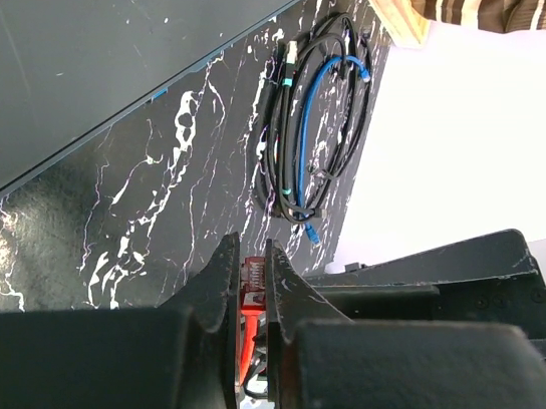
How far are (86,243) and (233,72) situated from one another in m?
0.18

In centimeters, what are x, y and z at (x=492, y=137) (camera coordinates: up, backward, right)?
(12.8, -75.2, 41.8)

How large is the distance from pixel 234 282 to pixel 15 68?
4.25 inches

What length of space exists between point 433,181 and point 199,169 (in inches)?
24.00

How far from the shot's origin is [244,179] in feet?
1.27

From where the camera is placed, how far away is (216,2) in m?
0.21

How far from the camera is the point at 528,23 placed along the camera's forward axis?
0.54 m

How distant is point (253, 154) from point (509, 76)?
61.3 centimetres

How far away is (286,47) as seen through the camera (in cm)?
39.2

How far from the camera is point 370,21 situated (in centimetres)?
61.6

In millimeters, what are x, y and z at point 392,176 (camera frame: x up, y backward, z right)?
(57, -818, 248)

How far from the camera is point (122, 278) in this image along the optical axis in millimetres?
270

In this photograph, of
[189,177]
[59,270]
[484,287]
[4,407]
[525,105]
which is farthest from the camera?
[525,105]

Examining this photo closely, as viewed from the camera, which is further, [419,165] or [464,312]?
[419,165]

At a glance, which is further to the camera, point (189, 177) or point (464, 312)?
point (189, 177)

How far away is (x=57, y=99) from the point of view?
0.481ft

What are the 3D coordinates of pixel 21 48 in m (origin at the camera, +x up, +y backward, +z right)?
(0.054, -0.130, -0.087)

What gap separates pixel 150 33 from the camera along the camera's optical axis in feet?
0.58

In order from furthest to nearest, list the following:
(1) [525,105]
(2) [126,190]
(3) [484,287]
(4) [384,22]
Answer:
(1) [525,105]
(4) [384,22]
(2) [126,190]
(3) [484,287]

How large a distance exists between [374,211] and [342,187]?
141 mm

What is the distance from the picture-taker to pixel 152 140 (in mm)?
259

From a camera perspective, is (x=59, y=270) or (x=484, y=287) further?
(x=59, y=270)

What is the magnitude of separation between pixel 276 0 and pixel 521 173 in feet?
2.17
